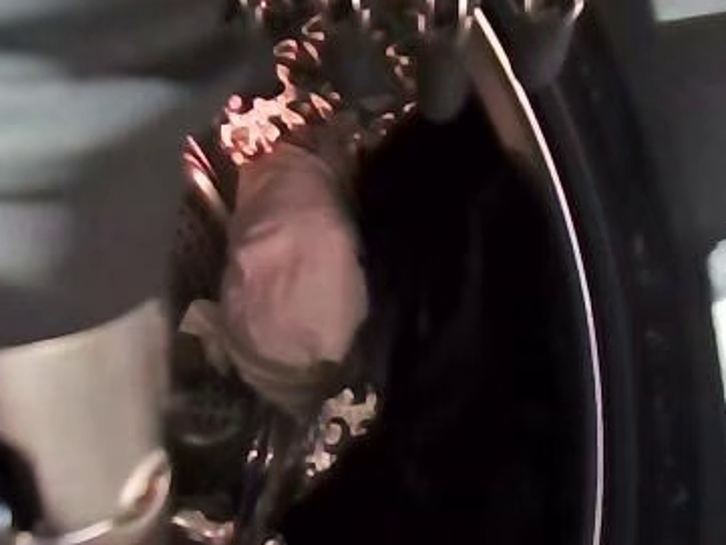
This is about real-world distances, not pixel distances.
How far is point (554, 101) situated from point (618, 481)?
130 millimetres

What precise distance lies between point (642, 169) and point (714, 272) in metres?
0.037

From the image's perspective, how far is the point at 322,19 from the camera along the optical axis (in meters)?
0.129

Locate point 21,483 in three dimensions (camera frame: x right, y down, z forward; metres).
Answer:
(-0.049, 0.030, 0.092)

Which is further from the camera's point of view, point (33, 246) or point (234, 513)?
point (234, 513)

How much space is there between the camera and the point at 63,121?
62mm

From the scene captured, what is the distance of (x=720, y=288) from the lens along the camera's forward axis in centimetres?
19.1

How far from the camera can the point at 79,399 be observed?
86 millimetres

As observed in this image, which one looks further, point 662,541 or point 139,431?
point 662,541

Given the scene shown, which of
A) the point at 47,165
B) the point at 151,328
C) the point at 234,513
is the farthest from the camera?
the point at 234,513

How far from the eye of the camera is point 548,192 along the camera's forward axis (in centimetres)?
21.2

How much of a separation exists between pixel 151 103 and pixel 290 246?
309 mm

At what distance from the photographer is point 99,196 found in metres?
0.070

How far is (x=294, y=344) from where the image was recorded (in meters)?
0.366

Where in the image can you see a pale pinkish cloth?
(284,272)

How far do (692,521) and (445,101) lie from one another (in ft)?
0.504

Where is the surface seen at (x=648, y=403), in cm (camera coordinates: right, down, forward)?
(9.5, 4.3, 21.4)

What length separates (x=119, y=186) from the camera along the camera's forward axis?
0.071 metres
